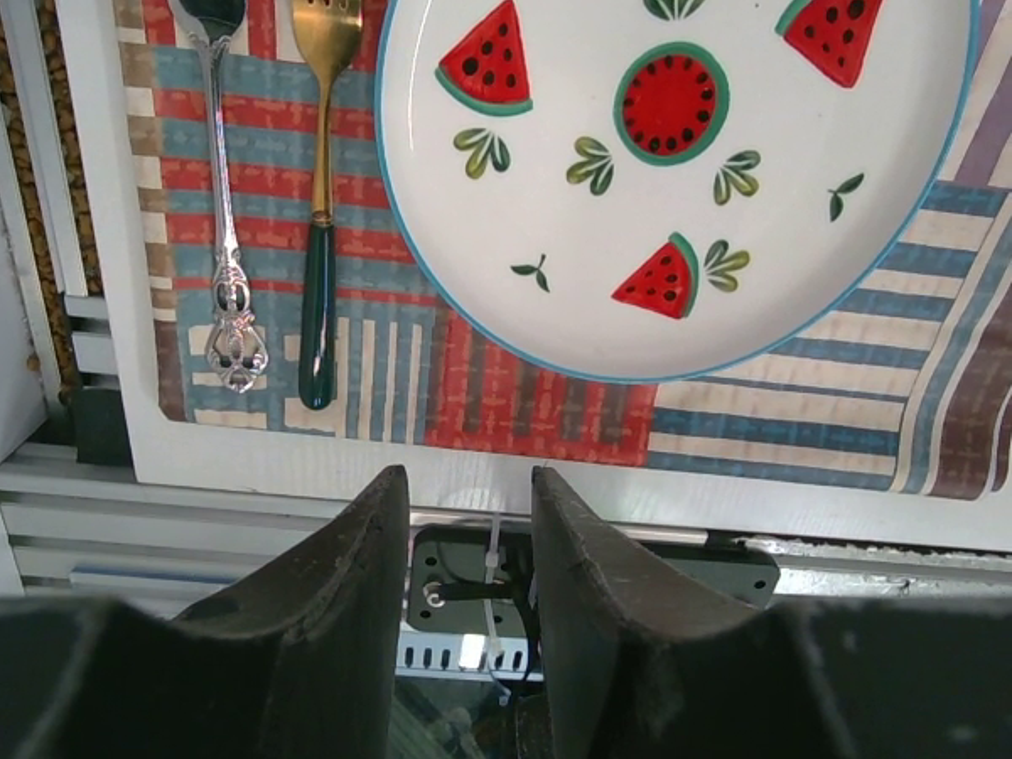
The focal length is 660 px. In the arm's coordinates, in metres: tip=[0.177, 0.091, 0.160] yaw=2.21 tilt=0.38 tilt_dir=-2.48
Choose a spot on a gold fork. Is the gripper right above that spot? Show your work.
Gold fork: pixel (339, 27)
Where the gripper would land: (473, 291)
Gap right in the image ≈ -0.047 m
Gap up in the image ≈ 0.095 m
Image right, in the arm's axes = (cos(yaw), sin(yaw)) = (cos(2.21), sin(2.21)) = (-0.597, 0.803)
Image up, in the arm's axes = (-sin(yaw), cos(yaw)) = (-0.803, -0.597)
Move = gap right * image right + gap up * image up = -0.047 * (-0.597, 0.803) + 0.095 * (-0.803, -0.597) = (-0.048, -0.094) m
Goal = tip + move = (0.177, 0.091) + (-0.048, -0.094) = (0.129, -0.003) m
Length of the move = sqrt((-0.048)^2 + (-0.094)^2) = 0.106 m
Lined up (within 0.02 m)? 0.106 >= 0.02, so no
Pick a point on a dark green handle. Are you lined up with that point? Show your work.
Dark green handle: pixel (321, 312)
Where the gripper would land: (473, 291)
Gap right in the image ≈ -0.064 m
Gap up in the image ≈ -0.011 m
Image right, in the arm's axes = (cos(yaw), sin(yaw)) = (cos(2.21), sin(2.21)) = (-0.597, 0.803)
Image up, in the arm's axes = (-sin(yaw), cos(yaw)) = (-0.803, -0.597)
Move = gap right * image right + gap up * image up = -0.064 * (-0.597, 0.803) + (-0.011) * (-0.803, -0.597) = (0.047, -0.045) m
Goal = tip + move = (0.177, 0.091) + (0.047, -0.045) = (0.224, 0.046) m
Length of the move = sqrt(0.047^2 + (-0.045)^2) = 0.065 m
Lined up (within 0.02 m)? 0.065 >= 0.02, so no
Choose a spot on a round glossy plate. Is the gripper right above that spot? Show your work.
Round glossy plate: pixel (638, 183)
Where the gripper would land: (473, 291)
Gap right in the image ≈ 0.063 m
Gap up in the image ≈ 0.040 m
Image right, in the arm's axes = (cos(yaw), sin(yaw)) = (cos(2.21), sin(2.21)) = (-0.597, 0.803)
Image up, in the arm's axes = (-sin(yaw), cos(yaw)) = (-0.803, -0.597)
Move = gap right * image right + gap up * image up = 0.063 * (-0.597, 0.803) + 0.040 * (-0.803, -0.597) = (-0.070, 0.027) m
Goal = tip + move = (0.177, 0.091) + (-0.070, 0.027) = (0.107, 0.118) m
Length of the move = sqrt((-0.070)^2 + 0.027^2) = 0.075 m
Lined up (within 0.02 m)? 0.075 >= 0.02, so no
